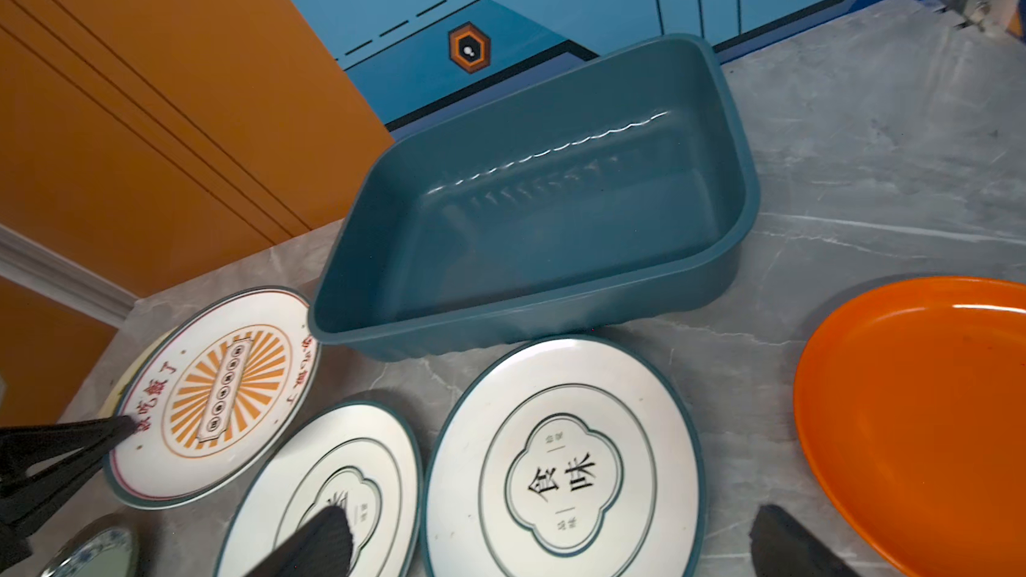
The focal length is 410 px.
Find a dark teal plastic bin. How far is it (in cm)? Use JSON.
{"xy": [564, 212], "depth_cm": 38.7}
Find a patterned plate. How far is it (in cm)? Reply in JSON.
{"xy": [218, 390], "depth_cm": 34.9}
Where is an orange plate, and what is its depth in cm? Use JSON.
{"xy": [971, 390], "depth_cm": 20.2}
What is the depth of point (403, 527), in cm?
28.4
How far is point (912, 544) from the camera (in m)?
0.180
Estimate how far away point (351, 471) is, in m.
0.330
